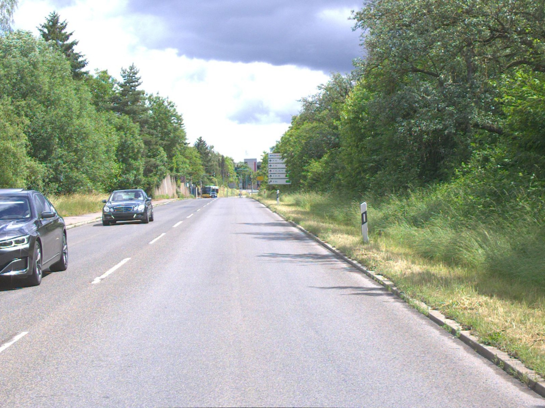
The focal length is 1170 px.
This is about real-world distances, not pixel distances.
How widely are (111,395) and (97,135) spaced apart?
216ft

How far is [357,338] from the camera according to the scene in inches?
468

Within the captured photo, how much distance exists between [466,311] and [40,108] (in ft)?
192

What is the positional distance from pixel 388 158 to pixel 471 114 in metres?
16.0

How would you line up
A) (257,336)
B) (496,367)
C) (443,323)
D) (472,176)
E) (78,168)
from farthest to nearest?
(78,168)
(472,176)
(443,323)
(257,336)
(496,367)

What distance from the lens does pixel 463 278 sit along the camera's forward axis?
57.3 ft

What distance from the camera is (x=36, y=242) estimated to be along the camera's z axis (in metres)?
17.9

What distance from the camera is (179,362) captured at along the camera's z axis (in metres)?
10.0

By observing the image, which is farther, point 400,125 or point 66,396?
point 400,125

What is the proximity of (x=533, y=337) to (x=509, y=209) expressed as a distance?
1582cm

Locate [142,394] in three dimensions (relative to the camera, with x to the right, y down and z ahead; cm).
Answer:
(-97, 141, 864)

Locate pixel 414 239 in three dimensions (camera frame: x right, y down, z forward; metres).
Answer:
(3.40, 0.85, 27.96)

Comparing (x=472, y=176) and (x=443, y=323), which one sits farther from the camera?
(x=472, y=176)

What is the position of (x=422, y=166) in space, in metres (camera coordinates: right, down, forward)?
(6.19, -1.52, 48.22)

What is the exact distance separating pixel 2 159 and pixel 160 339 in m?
44.6

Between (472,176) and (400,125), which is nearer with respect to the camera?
(472,176)

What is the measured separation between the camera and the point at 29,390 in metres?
8.56

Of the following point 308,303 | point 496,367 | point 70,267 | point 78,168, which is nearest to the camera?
point 496,367

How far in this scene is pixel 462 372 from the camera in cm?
970

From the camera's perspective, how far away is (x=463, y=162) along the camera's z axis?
42623 mm

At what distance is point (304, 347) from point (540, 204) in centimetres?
1221

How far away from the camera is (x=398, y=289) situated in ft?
54.4

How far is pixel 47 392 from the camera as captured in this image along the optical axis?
8.56m
